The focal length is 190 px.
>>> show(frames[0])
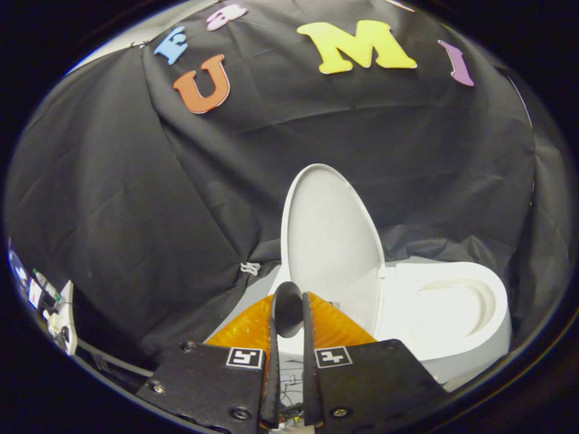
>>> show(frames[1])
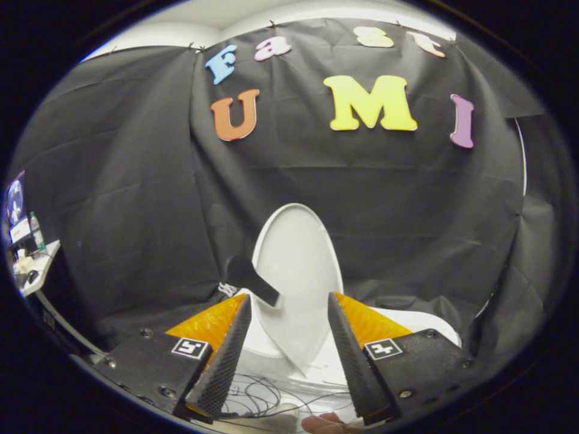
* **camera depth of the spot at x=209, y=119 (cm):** 92.7
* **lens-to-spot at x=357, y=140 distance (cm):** 71.8
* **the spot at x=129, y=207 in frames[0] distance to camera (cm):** 63.1
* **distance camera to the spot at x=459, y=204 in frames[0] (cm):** 63.5
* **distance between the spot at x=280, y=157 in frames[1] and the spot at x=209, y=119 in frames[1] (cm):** 54.2
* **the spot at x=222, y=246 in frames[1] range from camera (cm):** 107.1
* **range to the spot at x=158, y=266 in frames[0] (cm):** 73.9
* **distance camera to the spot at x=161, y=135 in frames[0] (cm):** 70.9
